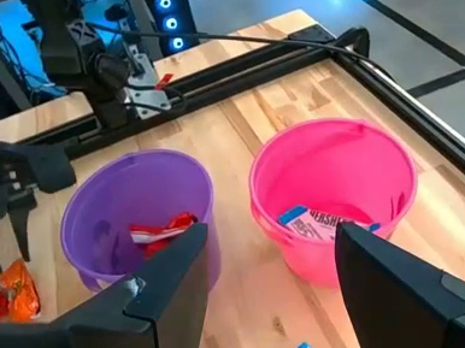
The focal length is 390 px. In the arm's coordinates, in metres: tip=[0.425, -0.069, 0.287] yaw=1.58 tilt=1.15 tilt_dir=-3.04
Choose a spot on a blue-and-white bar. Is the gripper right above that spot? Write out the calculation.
Blue-and-white bar: at (325, 222)
Where the gripper would land: below the picture
Offset right in the picture ≈ 0.029 m
Offset up in the picture ≈ 0.207 m
Picture right, in the arm's axes = (cos(yaw), sin(yaw)) = (cos(1.58), sin(1.58)) = (-0.009, 1.000)
Picture up, in the arm's axes = (-sin(yaw), cos(yaw)) = (-1.000, -0.009)
Move = offset right × picture right + offset up × picture up = 0.029 × (-0.009, 1.000) + 0.207 × (-1.000, -0.009) = (-0.207, 0.027) m
Target = tip + move = (0.425, -0.069) + (-0.207, 0.027) = (0.218, -0.042) m
Length of the move = √((-0.207)² + 0.027²) = 0.209 m
Lined up (within 0.02 m)? 0.209 ≥ 0.02, so no
